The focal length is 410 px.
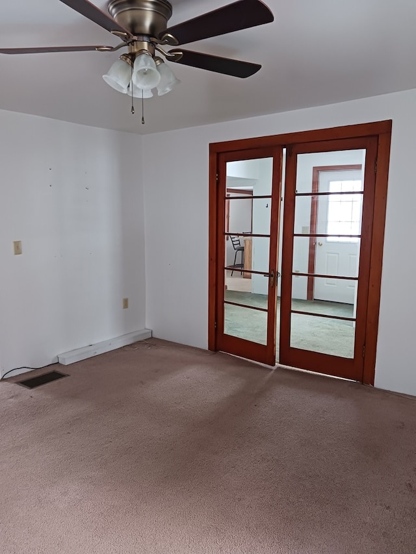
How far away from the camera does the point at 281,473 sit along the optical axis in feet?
7.47

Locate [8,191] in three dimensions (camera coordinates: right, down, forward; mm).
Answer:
(-1687, -724, 3459)

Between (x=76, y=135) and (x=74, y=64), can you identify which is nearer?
(x=74, y=64)

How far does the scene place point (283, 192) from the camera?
365cm

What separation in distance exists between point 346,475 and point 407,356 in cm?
129

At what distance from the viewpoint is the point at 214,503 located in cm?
205

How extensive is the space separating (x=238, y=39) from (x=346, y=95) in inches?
53.1

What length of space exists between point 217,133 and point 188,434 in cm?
274

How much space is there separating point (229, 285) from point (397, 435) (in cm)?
199

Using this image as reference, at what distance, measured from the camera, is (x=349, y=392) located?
3264mm

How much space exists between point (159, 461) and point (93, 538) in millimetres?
612

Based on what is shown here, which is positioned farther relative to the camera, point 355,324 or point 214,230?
point 214,230

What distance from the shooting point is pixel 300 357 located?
12.2 ft

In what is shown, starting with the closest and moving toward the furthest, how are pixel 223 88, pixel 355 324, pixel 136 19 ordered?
pixel 136 19 < pixel 223 88 < pixel 355 324

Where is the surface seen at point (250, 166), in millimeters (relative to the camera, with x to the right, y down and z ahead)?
(397, -1029, 3818)

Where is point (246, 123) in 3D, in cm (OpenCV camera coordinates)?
(35, -141, 375)

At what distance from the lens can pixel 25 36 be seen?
1986 millimetres

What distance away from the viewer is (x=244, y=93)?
2.94 m

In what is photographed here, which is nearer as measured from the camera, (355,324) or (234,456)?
(234,456)

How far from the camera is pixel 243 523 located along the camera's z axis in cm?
192

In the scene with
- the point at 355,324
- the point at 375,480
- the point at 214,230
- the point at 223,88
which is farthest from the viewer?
the point at 214,230

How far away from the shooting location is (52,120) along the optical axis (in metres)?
3.71

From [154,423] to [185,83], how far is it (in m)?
2.30
